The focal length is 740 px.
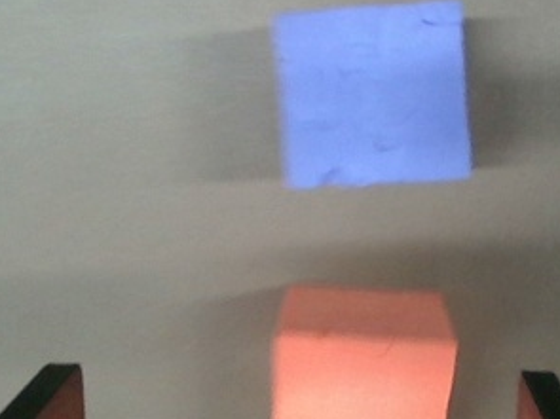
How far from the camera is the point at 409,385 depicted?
256mm

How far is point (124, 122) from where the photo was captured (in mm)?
307

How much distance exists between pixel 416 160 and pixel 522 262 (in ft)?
0.299

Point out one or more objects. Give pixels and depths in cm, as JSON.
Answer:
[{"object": "orange block", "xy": [361, 395], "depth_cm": 25.9}, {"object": "purple-blue cube", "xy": [374, 93], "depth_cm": 23.6}]

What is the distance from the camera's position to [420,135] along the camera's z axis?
0.238 metres

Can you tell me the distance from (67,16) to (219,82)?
67mm

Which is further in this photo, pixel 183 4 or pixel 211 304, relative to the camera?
pixel 211 304

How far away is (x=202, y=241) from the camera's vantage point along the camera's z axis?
1.027 ft

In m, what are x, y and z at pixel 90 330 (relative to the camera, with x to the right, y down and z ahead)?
(-0.079, 0.050, 0.325)

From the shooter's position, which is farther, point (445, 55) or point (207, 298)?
point (207, 298)

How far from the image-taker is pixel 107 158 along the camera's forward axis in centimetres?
31.0

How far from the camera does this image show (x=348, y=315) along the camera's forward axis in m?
0.282

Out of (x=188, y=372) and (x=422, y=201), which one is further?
(x=188, y=372)

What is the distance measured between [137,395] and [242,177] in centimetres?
10.4

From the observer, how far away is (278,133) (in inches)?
11.85

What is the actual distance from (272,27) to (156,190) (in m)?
0.083

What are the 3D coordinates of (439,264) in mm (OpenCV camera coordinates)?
(66, 23, 305)

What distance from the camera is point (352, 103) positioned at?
237 millimetres
